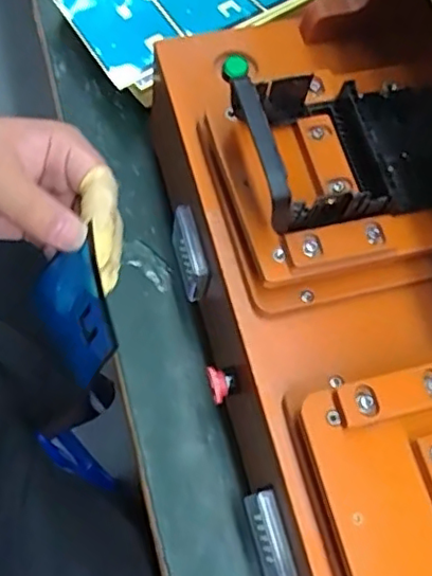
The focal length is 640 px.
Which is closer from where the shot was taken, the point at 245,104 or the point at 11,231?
the point at 245,104

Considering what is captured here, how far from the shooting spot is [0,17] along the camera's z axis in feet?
5.254

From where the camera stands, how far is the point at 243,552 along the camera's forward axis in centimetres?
43.3

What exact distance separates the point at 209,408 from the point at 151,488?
0.068 metres

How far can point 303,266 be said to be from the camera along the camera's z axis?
0.337 metres

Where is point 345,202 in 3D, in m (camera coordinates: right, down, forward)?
(0.066, -0.044, 0.331)

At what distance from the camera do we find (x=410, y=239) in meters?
0.356

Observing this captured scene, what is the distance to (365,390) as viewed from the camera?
0.316 m

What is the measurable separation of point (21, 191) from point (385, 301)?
21.3 cm

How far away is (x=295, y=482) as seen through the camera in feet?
1.084

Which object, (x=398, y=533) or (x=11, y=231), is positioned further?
(x=11, y=231)

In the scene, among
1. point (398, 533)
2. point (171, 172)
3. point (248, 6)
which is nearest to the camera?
point (398, 533)

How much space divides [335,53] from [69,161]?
0.707 ft

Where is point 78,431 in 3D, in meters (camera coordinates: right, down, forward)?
(-0.227, 0.237, 1.050)

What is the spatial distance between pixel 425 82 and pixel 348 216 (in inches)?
4.69

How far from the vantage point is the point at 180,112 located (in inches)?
15.99

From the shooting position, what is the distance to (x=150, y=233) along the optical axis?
510 millimetres

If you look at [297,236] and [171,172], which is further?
[171,172]

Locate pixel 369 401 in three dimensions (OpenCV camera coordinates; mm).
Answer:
(73, 55, 313)

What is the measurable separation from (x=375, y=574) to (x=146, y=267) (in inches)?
11.14

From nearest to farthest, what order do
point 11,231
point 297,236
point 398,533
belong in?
1. point 398,533
2. point 297,236
3. point 11,231

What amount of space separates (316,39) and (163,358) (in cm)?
25.1

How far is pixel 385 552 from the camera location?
0.297 meters
